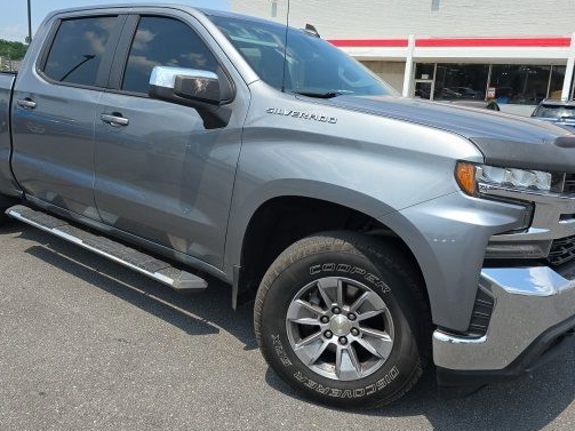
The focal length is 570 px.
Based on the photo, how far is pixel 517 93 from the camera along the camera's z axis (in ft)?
81.1

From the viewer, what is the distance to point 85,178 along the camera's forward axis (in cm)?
390

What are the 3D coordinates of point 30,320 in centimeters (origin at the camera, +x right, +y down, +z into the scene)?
(-163, 66, 362)

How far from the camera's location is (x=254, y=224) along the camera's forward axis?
10.0ft

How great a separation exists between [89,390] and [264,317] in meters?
0.94

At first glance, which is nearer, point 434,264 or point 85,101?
point 434,264

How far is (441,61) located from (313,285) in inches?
1005

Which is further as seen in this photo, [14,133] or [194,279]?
[14,133]

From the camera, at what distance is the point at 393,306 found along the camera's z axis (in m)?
2.58

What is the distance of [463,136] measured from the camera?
2.39m

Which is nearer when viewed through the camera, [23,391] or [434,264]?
[434,264]

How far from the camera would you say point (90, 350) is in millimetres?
3283

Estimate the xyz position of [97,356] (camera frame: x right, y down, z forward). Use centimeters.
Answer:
(-106, 79, 322)

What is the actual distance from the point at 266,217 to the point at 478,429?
4.79ft

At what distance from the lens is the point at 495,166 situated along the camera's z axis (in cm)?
233

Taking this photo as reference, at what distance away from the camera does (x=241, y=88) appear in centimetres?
306

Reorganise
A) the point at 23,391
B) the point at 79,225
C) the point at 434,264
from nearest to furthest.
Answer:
the point at 434,264 → the point at 23,391 → the point at 79,225

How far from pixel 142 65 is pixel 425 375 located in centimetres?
256

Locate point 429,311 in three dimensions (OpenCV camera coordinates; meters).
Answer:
(0.63, 0.43, 2.58)

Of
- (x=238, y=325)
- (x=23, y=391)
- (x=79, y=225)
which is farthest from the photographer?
(x=79, y=225)

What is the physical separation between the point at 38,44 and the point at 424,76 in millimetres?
24906

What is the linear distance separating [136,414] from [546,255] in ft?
6.52

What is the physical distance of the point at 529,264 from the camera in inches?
95.8
